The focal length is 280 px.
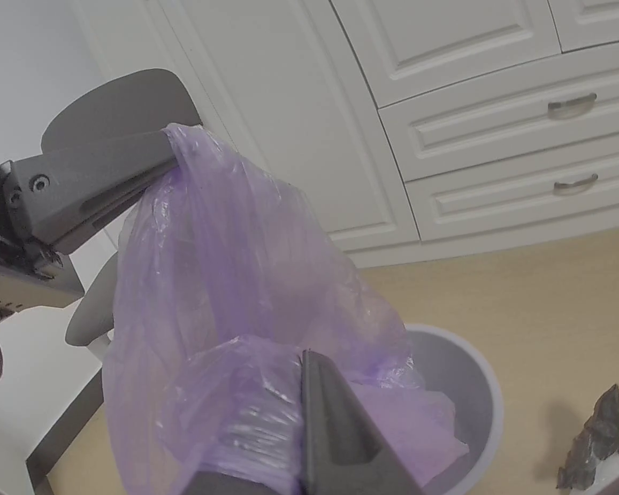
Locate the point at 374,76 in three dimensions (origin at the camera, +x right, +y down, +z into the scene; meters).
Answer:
(0.138, -0.347, 0.500)

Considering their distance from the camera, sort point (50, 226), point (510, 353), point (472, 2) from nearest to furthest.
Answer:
point (50, 226) → point (472, 2) → point (510, 353)

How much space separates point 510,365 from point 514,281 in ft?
0.72

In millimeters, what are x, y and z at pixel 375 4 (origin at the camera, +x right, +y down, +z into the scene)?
(134, -458, 403)

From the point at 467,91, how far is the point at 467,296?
0.45 m

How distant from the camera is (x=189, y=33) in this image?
0.55 metres

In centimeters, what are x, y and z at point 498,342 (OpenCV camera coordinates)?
(37.4, 19.6, 48.4)

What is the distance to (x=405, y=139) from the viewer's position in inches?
22.11

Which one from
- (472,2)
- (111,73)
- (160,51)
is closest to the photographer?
(472,2)

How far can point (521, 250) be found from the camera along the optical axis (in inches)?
24.37

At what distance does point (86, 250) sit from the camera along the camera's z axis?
0.85 metres

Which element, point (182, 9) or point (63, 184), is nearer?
point (63, 184)

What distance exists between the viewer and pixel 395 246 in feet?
2.52

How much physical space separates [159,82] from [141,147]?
65.2 centimetres

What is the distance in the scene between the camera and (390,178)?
2.088ft

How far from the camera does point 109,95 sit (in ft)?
1.63

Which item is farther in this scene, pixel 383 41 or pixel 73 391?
pixel 73 391

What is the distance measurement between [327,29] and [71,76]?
93.5 centimetres

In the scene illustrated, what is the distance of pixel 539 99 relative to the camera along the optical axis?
0.40 metres

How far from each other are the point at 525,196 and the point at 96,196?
73.9 centimetres

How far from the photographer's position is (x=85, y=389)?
758mm

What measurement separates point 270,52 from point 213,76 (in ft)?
0.59

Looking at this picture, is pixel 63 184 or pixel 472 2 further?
pixel 472 2
